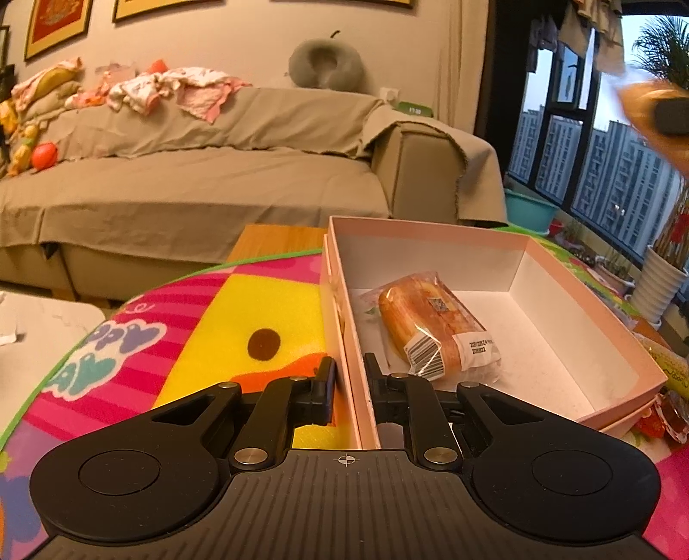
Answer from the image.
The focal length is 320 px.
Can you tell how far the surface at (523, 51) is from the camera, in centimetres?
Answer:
88.4 centimetres or so.
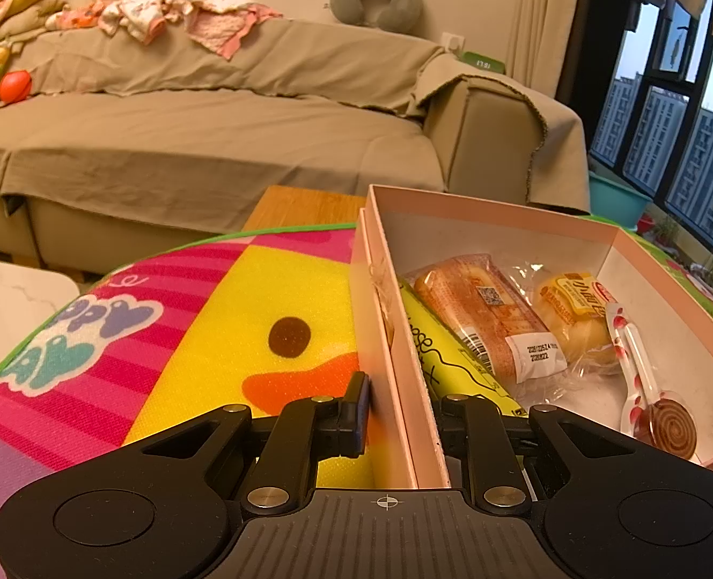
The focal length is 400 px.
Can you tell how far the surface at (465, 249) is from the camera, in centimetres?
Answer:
25.2 centimetres or so.
